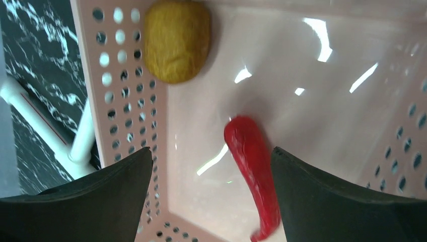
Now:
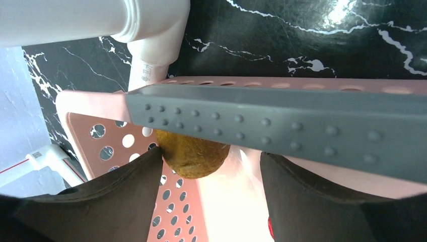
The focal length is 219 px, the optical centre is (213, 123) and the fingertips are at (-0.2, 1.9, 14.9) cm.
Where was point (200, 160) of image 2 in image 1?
[188, 54]
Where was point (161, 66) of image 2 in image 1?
out of view
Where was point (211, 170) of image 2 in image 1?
[192, 72]
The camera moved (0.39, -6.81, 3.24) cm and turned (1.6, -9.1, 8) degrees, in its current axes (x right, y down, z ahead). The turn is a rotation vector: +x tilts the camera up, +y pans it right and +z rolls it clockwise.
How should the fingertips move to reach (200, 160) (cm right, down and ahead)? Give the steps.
Match in image 1: (188, 54)
Lens distortion: small
Without the rotation = (188, 54) rotated by (-1.6, 9.1, -8) degrees = (214, 63)
Parallax in y = 63 - 160 = -97 px
Pixels from centre = 63 - 123 = -60 px
Depth = (focal length * move down - pixels from centre * move ahead) / parallax = (219 * (-6.81) - (-60) * 3.24) / (-97) = (-1491.39 - (-194.4)) / (-97) = -1296.99 / (-97) = 13.4 cm
Right of the camera = (x - centre x) * depth / focal length = (200 - 213) * 13.4 / 219 = -0.8 cm
Down from the camera = (y - centre y) * depth / focal length = (160 - 123) * 13.4 / 219 = 2.3 cm
Offset = (right, down, depth) - fingertips = (-0.8, 2.3, 13.4) - (-0.2, 1.9, 14.9) = (-0.6, 0.4, -1.5) cm
Would the fingertips close on that exact spot? yes
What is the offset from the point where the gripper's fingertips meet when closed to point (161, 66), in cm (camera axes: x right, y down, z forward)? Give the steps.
Match in image 1: out of view, so can't triangulate
Estimated depth ~ 13.4 cm
Right of the camera = (x - centre x) * depth / focal length = (161 - 213) * 13.4 / 219 = -3.2 cm
Down from the camera = (y - centre y) * depth / focal length = (66 - 123) * 13.4 / 219 = -3.5 cm
Offset = (right, down, depth) - fingertips = (-3.2, -3.5, 13.4) - (-0.2, 1.9, 14.9) = (-3.0, -5.4, -1.5) cm
Would the fingertips close on that exact spot? no
